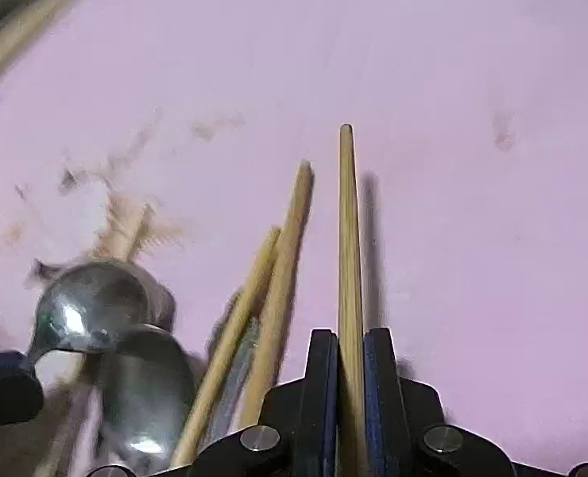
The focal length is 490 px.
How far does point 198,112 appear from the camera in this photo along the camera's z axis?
0.24 m

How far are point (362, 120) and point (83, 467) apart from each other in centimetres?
17.7

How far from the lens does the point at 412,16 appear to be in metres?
0.25

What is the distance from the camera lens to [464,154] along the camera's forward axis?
0.592 ft

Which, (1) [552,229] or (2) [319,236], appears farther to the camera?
(2) [319,236]

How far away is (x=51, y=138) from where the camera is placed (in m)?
0.27

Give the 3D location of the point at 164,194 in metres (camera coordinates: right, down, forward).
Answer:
(-0.058, -0.019, 0.212)

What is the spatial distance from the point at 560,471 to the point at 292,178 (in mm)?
144

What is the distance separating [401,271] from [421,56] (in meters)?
0.13

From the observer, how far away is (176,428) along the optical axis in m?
0.13

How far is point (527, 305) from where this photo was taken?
5.39 inches

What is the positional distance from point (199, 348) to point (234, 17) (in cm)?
22.6

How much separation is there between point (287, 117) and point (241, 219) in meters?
0.06

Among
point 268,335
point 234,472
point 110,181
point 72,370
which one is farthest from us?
point 110,181

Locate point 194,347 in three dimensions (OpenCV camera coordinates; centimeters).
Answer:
(-3.4, 3.7, 16.1)

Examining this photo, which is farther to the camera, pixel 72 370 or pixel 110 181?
pixel 110 181

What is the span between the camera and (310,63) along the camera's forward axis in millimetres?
243

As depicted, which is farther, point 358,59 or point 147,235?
point 358,59

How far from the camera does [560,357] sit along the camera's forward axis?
12.4 cm

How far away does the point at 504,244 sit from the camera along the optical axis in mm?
152

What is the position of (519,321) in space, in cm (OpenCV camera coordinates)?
(6.7, 2.6, 13.5)

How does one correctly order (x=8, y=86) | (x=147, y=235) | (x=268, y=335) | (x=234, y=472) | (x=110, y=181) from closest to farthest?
(x=234, y=472)
(x=268, y=335)
(x=147, y=235)
(x=110, y=181)
(x=8, y=86)

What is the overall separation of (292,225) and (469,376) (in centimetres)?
8.0
